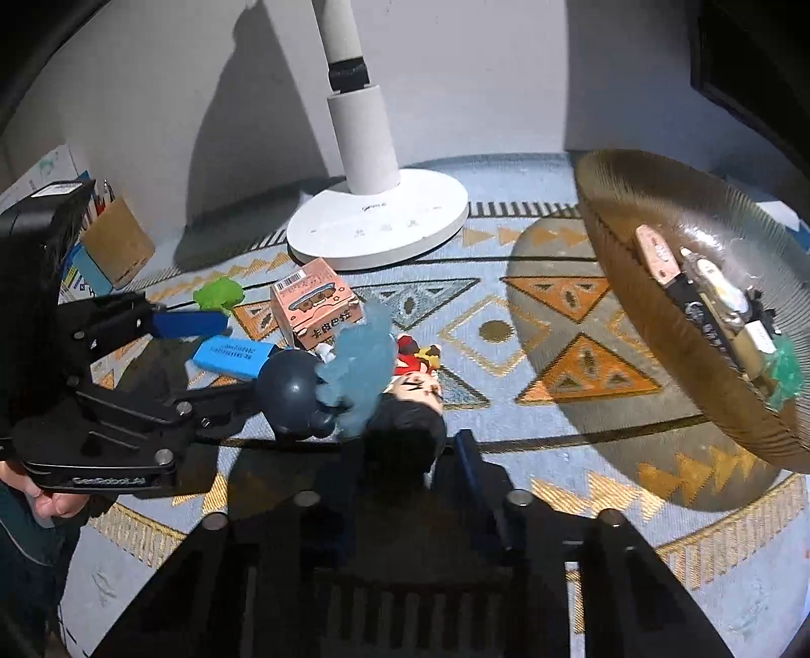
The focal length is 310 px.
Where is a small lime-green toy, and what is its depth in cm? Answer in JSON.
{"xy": [216, 292], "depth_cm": 20.0}
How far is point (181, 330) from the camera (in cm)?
15.7
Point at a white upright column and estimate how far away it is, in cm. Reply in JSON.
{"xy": [377, 222], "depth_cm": 21.6}
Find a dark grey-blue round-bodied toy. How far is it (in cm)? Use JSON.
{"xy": [294, 390], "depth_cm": 12.2}
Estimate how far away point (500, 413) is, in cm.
13.6
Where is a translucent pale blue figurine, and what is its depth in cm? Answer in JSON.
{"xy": [362, 365], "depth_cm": 11.7}
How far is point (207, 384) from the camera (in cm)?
17.3
